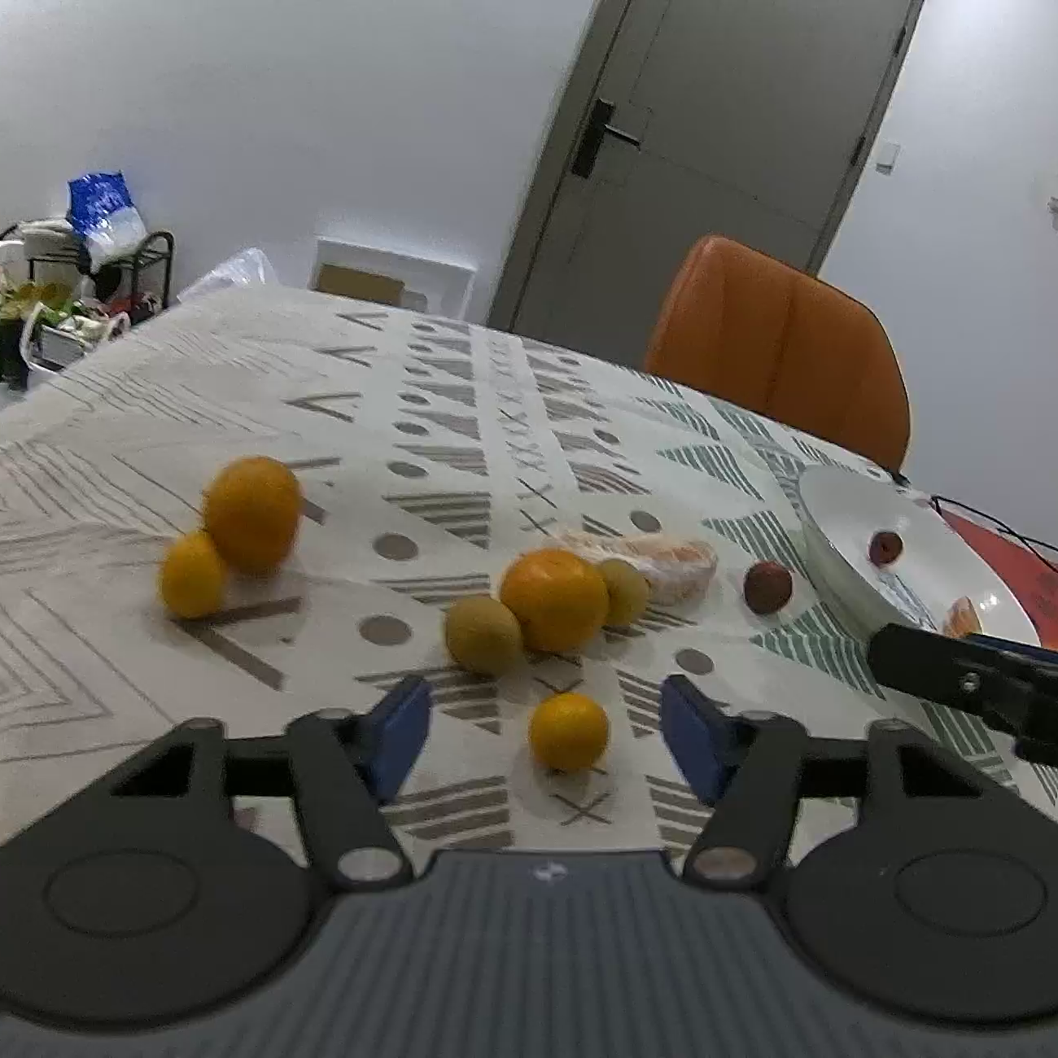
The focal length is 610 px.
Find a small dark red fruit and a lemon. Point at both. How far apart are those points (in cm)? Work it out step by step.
Small dark red fruit: at (768, 585), depth: about 28.2 cm
Lemon: at (190, 570), depth: about 16.9 cm
Offset in the image plane: about 22.2 cm
Depth offset = 28.2 - 16.9 = 11.3 cm
Distance = sqrt(offset in the image plane^2 + depth offset^2) = sqrt(22.2^2 + 11.3^2) = 24.9 cm
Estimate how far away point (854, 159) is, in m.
1.38
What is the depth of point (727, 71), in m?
1.24
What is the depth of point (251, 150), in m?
1.28
